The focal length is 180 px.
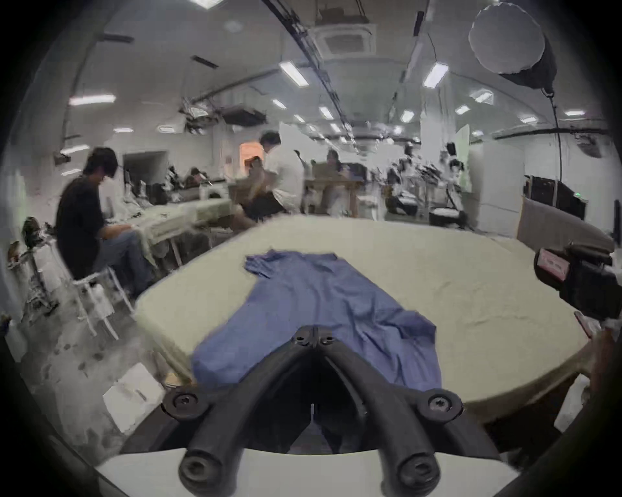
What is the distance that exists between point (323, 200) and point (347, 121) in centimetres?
642.2

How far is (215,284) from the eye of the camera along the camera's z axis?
0.512 meters

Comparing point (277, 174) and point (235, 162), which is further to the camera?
point (235, 162)

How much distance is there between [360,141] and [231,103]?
18.671ft

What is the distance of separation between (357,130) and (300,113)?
2559 millimetres

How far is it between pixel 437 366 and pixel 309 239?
0.714 metres

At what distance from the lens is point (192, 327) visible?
33.9cm

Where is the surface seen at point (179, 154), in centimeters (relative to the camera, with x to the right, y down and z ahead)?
(-484.6, -348.1, 509.0)

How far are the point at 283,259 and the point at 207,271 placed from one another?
277mm

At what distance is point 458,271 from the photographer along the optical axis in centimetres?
53.5

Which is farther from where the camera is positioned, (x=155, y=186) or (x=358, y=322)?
(x=155, y=186)

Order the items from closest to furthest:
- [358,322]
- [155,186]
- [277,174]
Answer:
[358,322] < [277,174] < [155,186]

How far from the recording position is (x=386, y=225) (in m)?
1.095

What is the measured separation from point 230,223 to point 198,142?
21.355ft

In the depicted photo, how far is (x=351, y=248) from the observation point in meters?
0.763

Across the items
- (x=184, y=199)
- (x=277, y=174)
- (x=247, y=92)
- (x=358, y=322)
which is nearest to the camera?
(x=358, y=322)

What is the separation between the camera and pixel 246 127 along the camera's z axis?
20.470 feet

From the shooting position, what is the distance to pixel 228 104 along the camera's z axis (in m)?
5.413

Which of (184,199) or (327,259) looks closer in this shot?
(327,259)

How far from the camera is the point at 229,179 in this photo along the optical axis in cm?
226.2

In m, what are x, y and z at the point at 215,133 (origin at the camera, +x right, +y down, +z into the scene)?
(-3.960, -4.771, 5.989)

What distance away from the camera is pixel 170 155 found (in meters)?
4.767

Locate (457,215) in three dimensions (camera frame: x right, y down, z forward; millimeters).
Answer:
(2407, -562, 2385)
